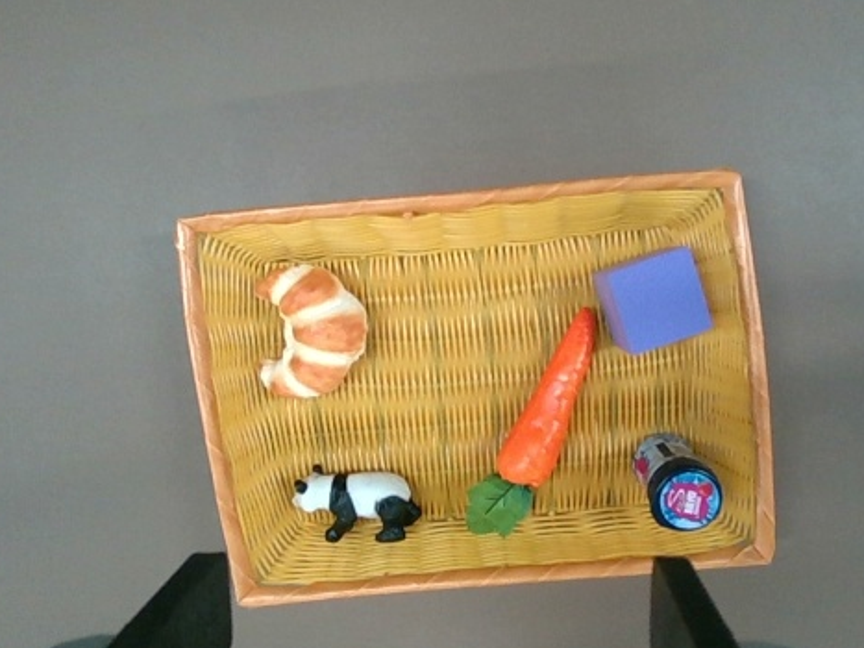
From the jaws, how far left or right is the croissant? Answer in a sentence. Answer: The left-right offset of the croissant with respect to the end effector is 4.1 inches left.
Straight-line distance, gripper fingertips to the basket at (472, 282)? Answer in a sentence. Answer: The separation between the fingertips and the basket measures 16.0 inches.
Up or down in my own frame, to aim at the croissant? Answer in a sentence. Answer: In this camera frame, the fingers aim at the croissant once they move up.
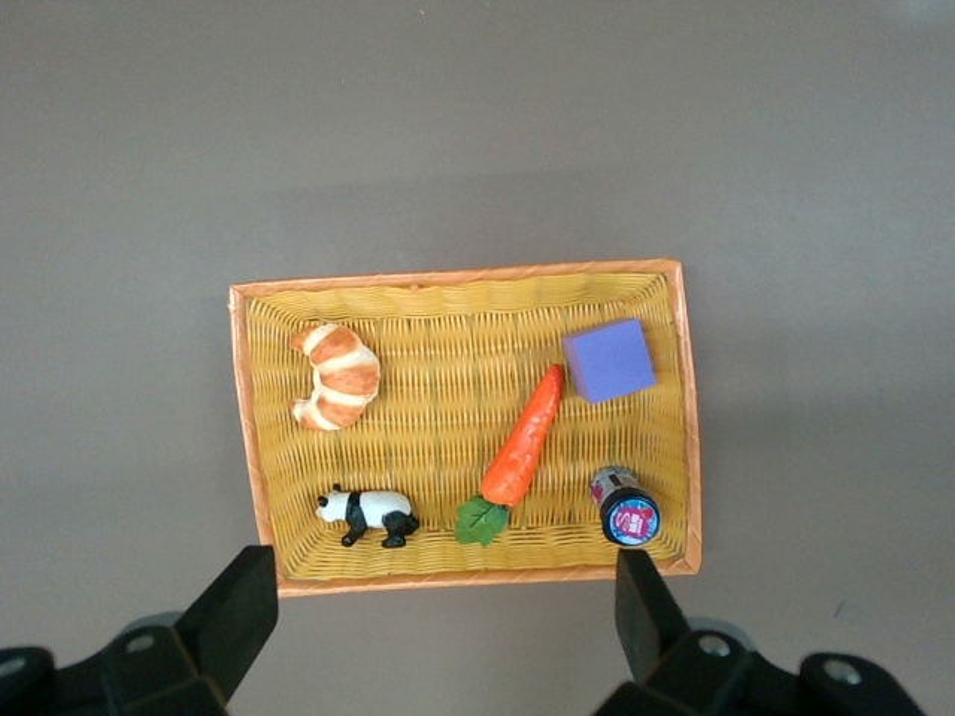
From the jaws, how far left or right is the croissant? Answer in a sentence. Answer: The left-right offset of the croissant with respect to the end effector is 4.4 inches left.
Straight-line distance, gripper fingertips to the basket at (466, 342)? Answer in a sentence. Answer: The separation between the fingertips and the basket measures 16.0 inches.
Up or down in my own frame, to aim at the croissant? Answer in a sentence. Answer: In this camera frame, the fingers aim at the croissant once they move up.
